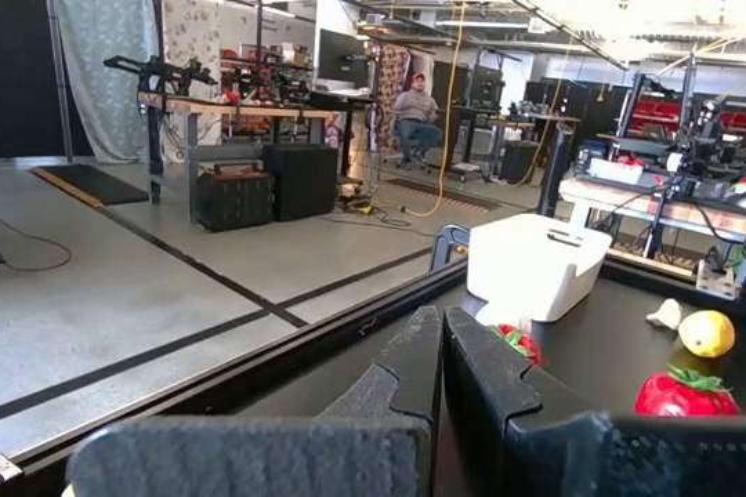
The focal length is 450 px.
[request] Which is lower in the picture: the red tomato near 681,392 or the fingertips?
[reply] the red tomato near 681,392
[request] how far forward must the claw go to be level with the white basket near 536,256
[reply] roughly 39.5 centimetres
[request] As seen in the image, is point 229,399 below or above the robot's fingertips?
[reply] below
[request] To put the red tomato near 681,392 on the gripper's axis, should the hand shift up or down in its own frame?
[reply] down
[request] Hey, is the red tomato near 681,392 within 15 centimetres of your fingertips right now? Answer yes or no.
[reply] no
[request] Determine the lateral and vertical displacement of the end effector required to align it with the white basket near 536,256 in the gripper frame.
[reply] right 14.4 centimetres, then down 12.8 centimetres
